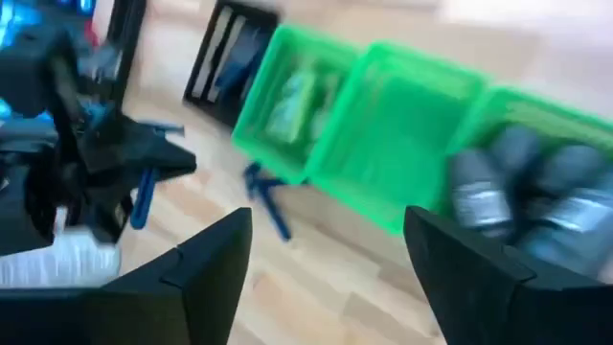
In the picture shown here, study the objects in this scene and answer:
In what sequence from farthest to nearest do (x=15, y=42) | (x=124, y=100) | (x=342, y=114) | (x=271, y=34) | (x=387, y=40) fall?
(x=124, y=100)
(x=271, y=34)
(x=387, y=40)
(x=342, y=114)
(x=15, y=42)

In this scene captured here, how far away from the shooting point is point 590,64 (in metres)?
0.254

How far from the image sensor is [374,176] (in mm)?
343

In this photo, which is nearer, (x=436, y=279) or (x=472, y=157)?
(x=436, y=279)

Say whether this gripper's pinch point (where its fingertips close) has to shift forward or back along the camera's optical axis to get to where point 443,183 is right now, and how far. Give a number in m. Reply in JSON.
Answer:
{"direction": "forward", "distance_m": 0.148}

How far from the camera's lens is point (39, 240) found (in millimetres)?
224

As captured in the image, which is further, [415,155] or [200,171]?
[200,171]

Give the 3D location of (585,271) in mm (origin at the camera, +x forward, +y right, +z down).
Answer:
(184, 167, 59)

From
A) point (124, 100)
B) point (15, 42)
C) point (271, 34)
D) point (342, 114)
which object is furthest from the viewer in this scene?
point (124, 100)

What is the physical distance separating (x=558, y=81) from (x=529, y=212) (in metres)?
0.118

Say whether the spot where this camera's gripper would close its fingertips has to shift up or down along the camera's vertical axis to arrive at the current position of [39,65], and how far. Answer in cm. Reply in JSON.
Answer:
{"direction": "up", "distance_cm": 8.3}

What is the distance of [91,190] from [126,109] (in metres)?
0.411

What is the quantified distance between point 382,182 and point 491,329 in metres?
0.276

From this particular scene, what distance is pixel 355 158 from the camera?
353 mm

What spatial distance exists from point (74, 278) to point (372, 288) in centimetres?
51.9

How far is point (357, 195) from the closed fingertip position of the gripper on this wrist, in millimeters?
240

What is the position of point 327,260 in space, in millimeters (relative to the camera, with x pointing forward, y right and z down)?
(373, 25, 105)

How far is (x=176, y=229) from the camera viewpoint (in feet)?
1.689

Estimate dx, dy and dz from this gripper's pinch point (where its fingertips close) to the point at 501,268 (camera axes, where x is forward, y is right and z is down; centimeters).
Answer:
(-4.6, 3.0, 0.1)

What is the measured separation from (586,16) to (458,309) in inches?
12.18

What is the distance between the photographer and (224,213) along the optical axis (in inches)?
18.08

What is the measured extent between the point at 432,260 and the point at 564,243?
0.531 feet

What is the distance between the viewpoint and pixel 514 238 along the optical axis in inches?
8.84

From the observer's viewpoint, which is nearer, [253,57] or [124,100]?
[253,57]

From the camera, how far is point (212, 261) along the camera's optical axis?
70 mm

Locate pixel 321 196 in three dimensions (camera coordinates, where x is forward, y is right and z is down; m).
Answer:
(0.378, 0.018, 0.030)

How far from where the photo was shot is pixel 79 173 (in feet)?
0.803
